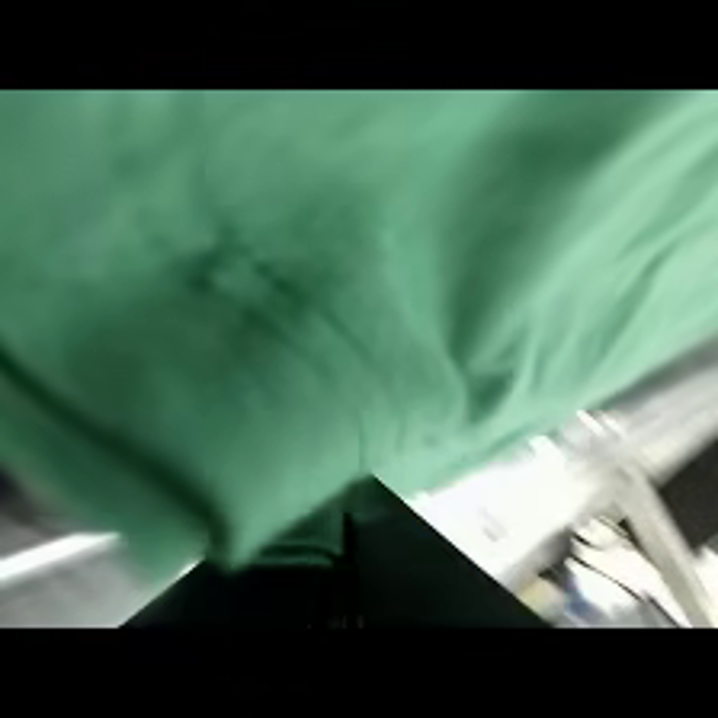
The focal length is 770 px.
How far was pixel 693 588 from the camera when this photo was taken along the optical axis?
0.464m

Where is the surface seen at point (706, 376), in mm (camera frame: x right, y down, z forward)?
(228, 3, 472)

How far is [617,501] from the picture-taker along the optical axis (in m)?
0.503

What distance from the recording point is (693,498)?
62.9cm

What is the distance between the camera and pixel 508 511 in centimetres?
44.1

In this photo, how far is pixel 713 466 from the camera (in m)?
0.620

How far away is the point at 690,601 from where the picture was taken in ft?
1.501

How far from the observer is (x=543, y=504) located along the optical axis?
46.7 cm

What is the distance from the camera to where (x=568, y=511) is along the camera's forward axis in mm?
480

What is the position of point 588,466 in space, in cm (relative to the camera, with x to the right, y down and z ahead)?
(16.4, 6.2, 49.8)

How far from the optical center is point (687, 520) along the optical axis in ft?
2.079

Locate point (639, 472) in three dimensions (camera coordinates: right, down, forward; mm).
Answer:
(203, 68, 513)
